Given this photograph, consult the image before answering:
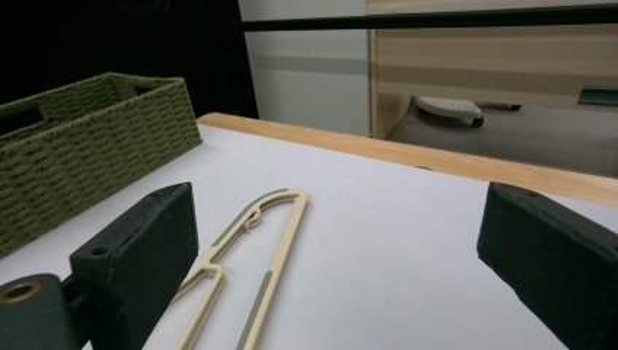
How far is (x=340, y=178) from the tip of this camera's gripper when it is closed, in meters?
0.336

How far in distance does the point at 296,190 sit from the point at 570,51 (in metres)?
1.211

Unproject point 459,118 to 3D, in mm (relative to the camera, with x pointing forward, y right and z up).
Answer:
(1871, 898, 332)

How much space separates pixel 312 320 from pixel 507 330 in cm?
15.3

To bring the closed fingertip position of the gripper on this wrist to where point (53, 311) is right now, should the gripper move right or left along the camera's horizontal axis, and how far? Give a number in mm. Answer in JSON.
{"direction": "left", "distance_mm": 50}

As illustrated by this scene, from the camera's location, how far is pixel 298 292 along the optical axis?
29.6 cm

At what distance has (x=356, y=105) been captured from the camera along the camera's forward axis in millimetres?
1600

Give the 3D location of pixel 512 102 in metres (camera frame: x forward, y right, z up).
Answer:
(1.259, 0.816, 0.288)

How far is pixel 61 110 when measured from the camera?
2.007ft

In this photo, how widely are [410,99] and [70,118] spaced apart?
6.083ft

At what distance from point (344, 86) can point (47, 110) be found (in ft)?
4.054

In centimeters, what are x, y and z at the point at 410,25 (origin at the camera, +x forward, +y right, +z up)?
(101.1, 32.7, 47.9)

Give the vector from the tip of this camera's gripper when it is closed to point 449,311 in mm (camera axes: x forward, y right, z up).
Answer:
(150, 109, -107)

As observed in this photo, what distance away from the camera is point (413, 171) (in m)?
0.440

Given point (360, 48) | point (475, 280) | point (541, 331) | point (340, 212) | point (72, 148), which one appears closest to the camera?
point (541, 331)

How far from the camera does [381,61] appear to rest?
4.825 feet

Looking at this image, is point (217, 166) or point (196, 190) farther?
point (217, 166)

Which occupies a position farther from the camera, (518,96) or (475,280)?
(518,96)

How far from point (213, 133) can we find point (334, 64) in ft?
3.499

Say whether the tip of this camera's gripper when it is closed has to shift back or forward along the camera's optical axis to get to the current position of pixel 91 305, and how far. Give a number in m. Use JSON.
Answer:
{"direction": "back", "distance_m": 0.051}

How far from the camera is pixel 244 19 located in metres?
1.619

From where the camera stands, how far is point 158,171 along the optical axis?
52.7 cm

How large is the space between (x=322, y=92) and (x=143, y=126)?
1.251 meters

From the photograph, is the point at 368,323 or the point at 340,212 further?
the point at 340,212

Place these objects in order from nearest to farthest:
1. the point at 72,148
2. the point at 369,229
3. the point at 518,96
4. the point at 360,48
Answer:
the point at 369,229 → the point at 72,148 → the point at 518,96 → the point at 360,48

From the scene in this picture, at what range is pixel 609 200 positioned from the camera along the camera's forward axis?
14.67 inches

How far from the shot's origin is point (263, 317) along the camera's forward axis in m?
0.274
